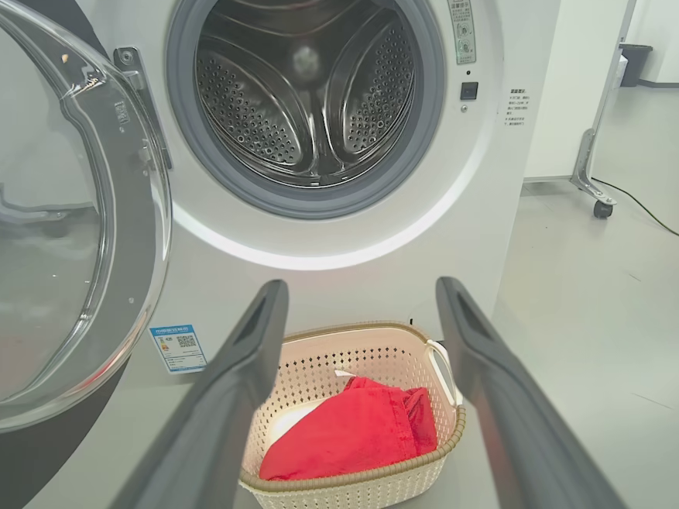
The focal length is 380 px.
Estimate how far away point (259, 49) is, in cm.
69.3
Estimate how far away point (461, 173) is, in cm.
50.4
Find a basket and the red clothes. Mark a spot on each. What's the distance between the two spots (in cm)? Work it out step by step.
Basket: at (448, 435), depth ≈ 42.7 cm
Red clothes: at (356, 435), depth ≈ 44.8 cm
Difference across the image ≈ 10.5 cm
Depth difference = 44.8 − 42.7 = 2.1 cm
Total distance = √(difference across the image² + depth difference²) = √(10.5² + 2.1²) = 10.7 cm
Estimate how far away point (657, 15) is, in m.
2.528
